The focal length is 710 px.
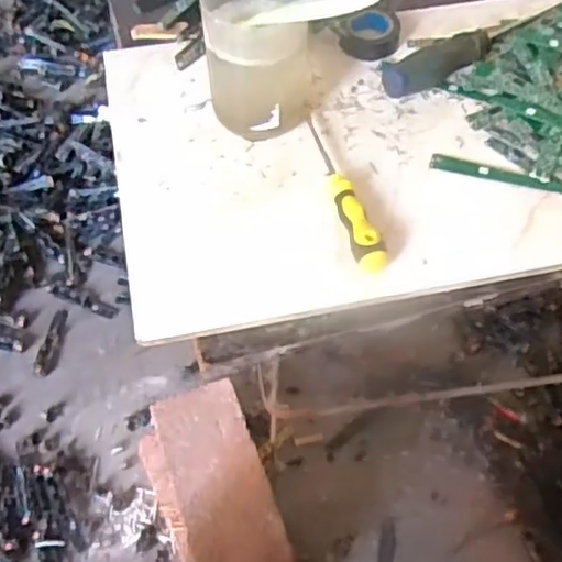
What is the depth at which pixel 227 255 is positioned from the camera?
19.31 inches

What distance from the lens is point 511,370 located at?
92.6 cm

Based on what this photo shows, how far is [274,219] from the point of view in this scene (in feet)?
1.661

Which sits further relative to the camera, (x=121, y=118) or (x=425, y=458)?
(x=425, y=458)

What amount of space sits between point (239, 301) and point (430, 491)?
0.494 m

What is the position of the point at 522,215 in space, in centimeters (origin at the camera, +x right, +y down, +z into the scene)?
(17.3, -4.7, 51.0)

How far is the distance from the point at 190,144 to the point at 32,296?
527mm

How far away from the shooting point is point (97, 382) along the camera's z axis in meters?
0.921

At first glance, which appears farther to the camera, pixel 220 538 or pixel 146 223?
pixel 220 538

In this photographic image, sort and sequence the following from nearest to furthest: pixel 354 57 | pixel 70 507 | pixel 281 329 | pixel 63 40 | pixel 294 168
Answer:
pixel 281 329 < pixel 294 168 < pixel 354 57 < pixel 70 507 < pixel 63 40

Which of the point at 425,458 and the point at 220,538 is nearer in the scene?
the point at 220,538

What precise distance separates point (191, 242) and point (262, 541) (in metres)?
0.374

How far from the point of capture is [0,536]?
2.611 feet

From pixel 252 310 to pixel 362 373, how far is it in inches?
19.15

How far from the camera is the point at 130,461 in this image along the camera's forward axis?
85.6 centimetres

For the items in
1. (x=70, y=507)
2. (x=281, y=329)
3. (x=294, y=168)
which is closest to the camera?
(x=281, y=329)

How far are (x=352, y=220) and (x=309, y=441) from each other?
45.8 cm

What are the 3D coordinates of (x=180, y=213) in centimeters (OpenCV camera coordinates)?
(-7.0, -4.7, 50.4)

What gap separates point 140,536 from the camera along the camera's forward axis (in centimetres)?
80.6

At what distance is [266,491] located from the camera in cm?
75.0

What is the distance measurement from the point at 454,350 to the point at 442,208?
0.452m

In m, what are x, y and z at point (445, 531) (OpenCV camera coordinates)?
(0.189, 0.288, 0.814)

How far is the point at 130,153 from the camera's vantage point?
1.751 ft
